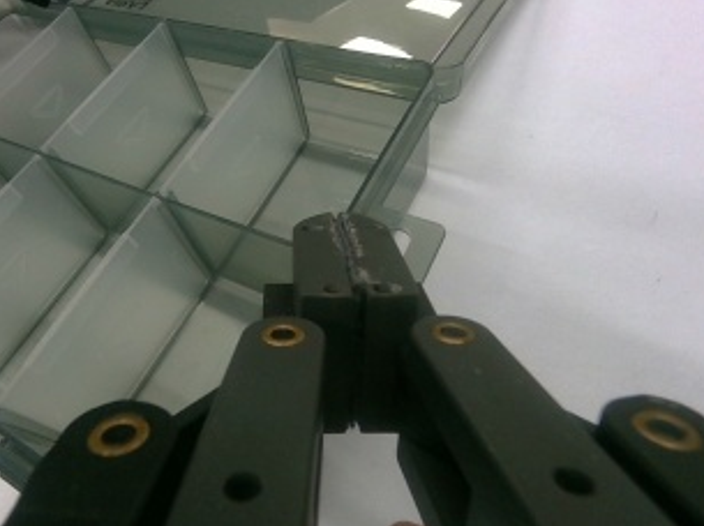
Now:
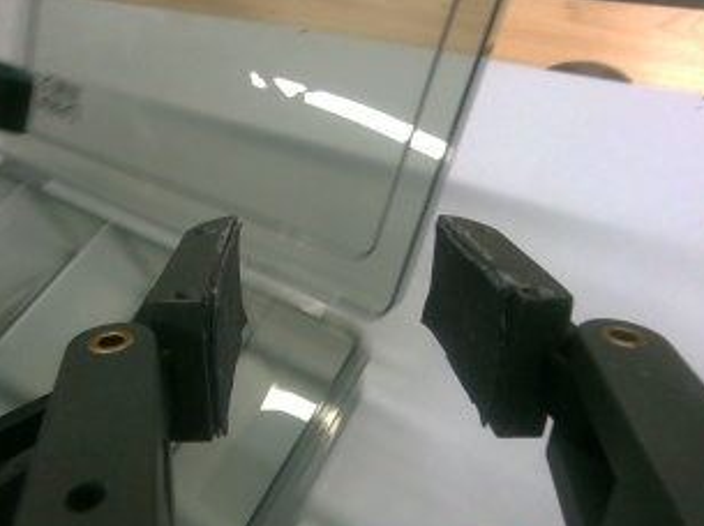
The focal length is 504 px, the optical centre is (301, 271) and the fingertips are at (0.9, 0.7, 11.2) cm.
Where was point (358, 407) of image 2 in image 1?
[425, 184]
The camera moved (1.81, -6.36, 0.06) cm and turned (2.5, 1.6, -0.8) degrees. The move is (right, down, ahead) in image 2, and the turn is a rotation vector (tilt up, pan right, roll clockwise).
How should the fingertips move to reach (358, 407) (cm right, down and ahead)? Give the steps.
In image 1: (425, 184)
Lens distortion: small
With the camera's turn undone = (425, 184) rotated by (-2.5, -1.6, 0.8) degrees = (410, 209)
Disparity in y = 209 − 407 = -198 px
Pixels from centre = 209 − 271 = -62 px
Depth = (focal length × move down − pixels from centre × move ahead) / disparity = (504 × (-6.36) − (-62) × 0.06) / (-198) = (-3205.44 − (-3.72)) / (-198) = -3201.72 / (-198) = 16.2 cm
Right of the camera = (x − centre x) × depth / focal length = (358 − 301) × 16.2 / 504 = 1.8 cm
Down from the camera = (y − centre y) × depth / focal length = (407 − 271) × 16.2 / 504 = 4.4 cm
Offset = (right, down, depth) − fingertips = (1.8, 4.4, 16.2) − (0.9, 0.7, 11.2) = (0.9, 3.7, 5.0) cm
Is that point where the fingertips would close? no
